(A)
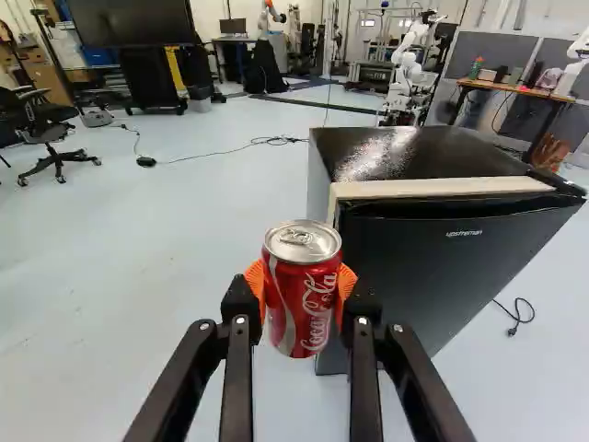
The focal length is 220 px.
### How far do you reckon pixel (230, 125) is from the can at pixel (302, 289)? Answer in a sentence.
Pixel (230, 125) and the can at pixel (302, 289) sit about 357.0 cm from each other.

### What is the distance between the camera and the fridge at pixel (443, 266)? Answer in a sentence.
The z-distance from the camera to the fridge at pixel (443, 266) is 46.4 cm.

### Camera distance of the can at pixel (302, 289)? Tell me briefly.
The can at pixel (302, 289) sits 14.9 cm from the camera.

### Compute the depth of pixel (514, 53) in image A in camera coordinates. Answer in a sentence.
From the look of it, pixel (514, 53) in image A is 227.7 cm from the camera.

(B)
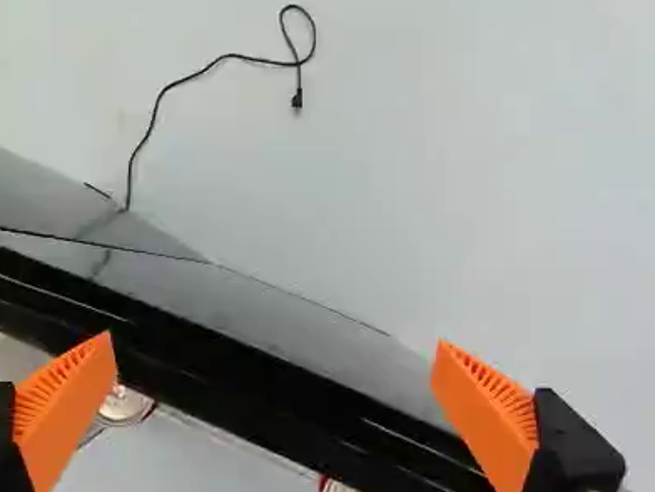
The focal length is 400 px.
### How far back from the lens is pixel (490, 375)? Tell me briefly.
The distance between the lens and pixel (490, 375) is 15.7 cm.

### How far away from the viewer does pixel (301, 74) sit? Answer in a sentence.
Relative to the camera, pixel (301, 74) sits at a depth of 107.3 cm.

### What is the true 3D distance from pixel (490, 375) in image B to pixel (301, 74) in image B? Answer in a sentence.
The actual distance between pixel (490, 375) in image B and pixel (301, 74) in image B is close to 105.1 cm.

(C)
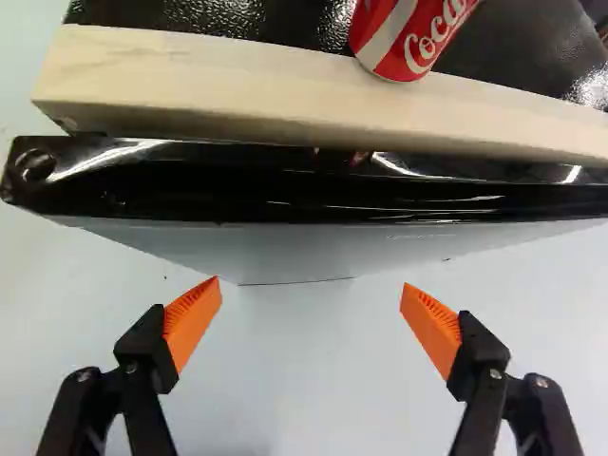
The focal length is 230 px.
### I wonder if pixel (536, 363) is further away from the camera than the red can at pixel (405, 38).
Yes.

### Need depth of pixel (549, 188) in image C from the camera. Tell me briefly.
Pixel (549, 188) in image C sits 16.4 cm from the camera.

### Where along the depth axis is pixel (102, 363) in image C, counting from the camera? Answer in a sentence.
From the look of it, pixel (102, 363) in image C is 66.6 cm from the camera.

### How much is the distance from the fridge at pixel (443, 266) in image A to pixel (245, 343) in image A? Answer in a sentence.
Measured in 3D, the distance from the fridge at pixel (443, 266) in image A to pixel (245, 343) in image A is 47.9 cm.

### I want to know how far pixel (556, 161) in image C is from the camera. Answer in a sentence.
Pixel (556, 161) in image C appears at a camera distance of 16.8 cm.

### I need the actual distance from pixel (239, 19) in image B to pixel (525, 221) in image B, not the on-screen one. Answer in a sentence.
The straight-line distance between pixel (239, 19) in image B and pixel (525, 221) in image B is 91.5 cm.

